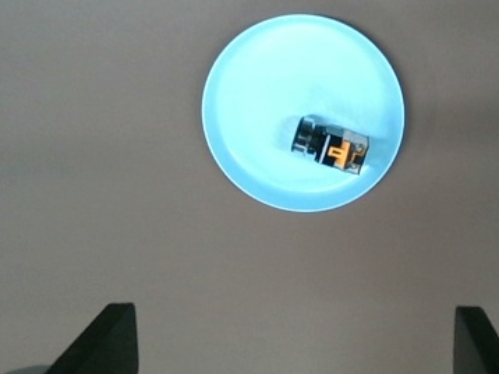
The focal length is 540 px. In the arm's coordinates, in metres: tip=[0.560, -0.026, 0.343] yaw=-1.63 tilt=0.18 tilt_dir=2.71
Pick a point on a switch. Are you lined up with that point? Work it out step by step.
Switch: pixel (332, 144)
Going straight down, the gripper lands at: (341, 105)
Offset right in the image ≈ -0.007 m
Offset up in the image ≈ -0.028 m
Image right, in the arm's axes = (cos(yaw), sin(yaw)) = (cos(-1.63), sin(-1.63)) = (-0.059, -0.998)
Image up, in the arm's axes = (-sin(yaw), cos(yaw)) = (0.998, -0.059)
Move = offset right × image right + offset up × image up = -0.007 × (-0.059, -0.998) + (-0.028) × (0.998, -0.059) = (-0.028, 0.009) m
Goal = tip + move = (0.560, -0.026) + (-0.028, 0.009) = (0.532, -0.017) m
Length of the move = √((-0.028)² + 0.009²) = 0.029 m
Lined up (within 0.02 m)? 0.029 ≥ 0.02, so no
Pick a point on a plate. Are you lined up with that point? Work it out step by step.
Plate: pixel (255, 91)
Going straight down, the gripper lands at: (341, 105)
Offset right in the image ≈ -0.079 m
Offset up in the image ≈ 0.013 m
Image right, in the arm's axes = (cos(yaw), sin(yaw)) = (cos(-1.63), sin(-1.63)) = (-0.059, -0.998)
Image up, in the arm's axes = (-sin(yaw), cos(yaw)) = (0.998, -0.059)
Move = offset right × image right + offset up × image up = -0.079 × (-0.059, -0.998) + 0.013 × (0.998, -0.059) = (0.018, 0.078) m
Goal = tip + move = (0.560, -0.026) + (0.018, 0.078) = (0.578, 0.052) m
Length of the move = √(0.018² + 0.078²) = 0.080 m
Lined up (within 0.02 m)? 0.080 ≥ 0.02, so no
